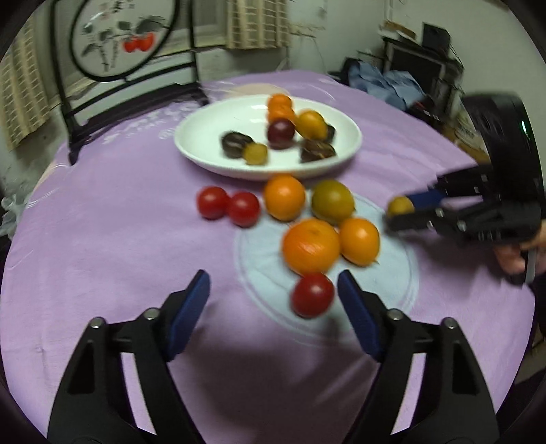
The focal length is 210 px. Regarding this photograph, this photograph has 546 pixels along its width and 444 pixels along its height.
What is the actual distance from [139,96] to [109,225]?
0.366 m

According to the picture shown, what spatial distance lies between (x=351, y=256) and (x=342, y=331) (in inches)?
2.14

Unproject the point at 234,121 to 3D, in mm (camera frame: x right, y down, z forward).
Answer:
(-64, -158, 318)

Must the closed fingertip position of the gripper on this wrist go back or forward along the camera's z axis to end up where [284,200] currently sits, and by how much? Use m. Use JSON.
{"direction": "forward", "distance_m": 0.038}

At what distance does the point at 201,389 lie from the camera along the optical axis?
92 mm

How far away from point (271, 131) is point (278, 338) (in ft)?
0.697

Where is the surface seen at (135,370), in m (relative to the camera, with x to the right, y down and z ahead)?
(-0.095, 0.106, 0.092)

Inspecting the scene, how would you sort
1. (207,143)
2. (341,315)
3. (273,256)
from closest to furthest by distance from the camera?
(341,315) < (273,256) < (207,143)

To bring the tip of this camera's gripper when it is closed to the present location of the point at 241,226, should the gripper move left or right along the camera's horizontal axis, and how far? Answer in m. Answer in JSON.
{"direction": "left", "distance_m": 0.027}

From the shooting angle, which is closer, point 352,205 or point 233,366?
point 233,366

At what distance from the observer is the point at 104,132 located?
1.158ft

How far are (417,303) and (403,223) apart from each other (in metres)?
0.069

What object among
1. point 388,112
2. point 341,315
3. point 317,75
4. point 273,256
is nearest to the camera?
point 341,315

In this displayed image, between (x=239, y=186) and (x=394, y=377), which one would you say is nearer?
(x=394, y=377)

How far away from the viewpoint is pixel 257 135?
0.289 m

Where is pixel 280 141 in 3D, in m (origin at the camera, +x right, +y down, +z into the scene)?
(0.008, -0.089, 0.239)

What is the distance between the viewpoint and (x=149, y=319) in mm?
65

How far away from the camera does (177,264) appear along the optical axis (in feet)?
0.505

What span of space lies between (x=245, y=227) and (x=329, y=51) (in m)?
1.447

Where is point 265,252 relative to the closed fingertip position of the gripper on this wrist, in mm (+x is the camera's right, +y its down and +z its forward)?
(-6, -7, 34)

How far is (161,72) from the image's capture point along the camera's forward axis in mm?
341

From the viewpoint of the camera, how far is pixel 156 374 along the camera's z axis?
0.135 ft

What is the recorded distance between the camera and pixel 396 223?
0.160 metres

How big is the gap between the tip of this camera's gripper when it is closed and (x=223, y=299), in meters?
0.042

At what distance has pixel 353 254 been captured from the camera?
143 millimetres

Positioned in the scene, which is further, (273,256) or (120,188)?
(120,188)

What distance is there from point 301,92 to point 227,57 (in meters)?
0.742
